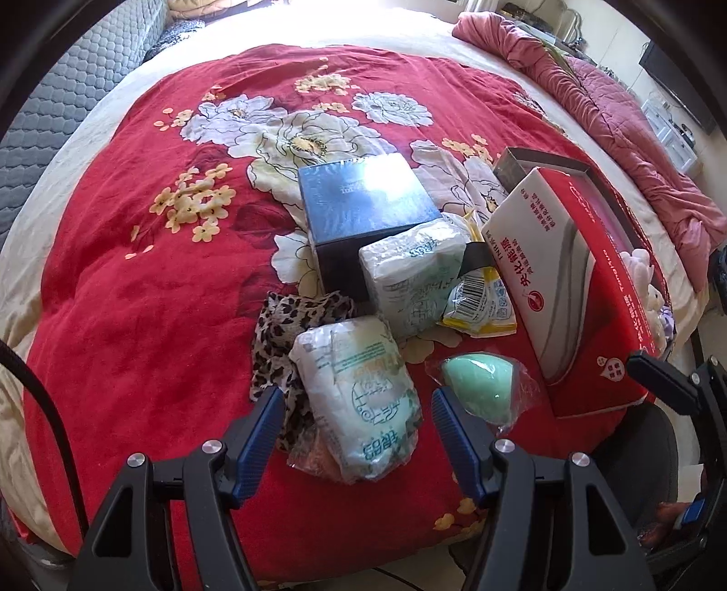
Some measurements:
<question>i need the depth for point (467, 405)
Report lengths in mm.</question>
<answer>152</answer>
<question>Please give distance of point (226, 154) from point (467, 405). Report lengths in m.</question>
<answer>0.31</answer>
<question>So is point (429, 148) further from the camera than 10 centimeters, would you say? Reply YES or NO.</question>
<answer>YES.</answer>
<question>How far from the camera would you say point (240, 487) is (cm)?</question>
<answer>6</answer>
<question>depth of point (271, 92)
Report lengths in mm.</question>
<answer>287</answer>
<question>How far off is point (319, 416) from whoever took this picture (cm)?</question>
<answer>12</answer>
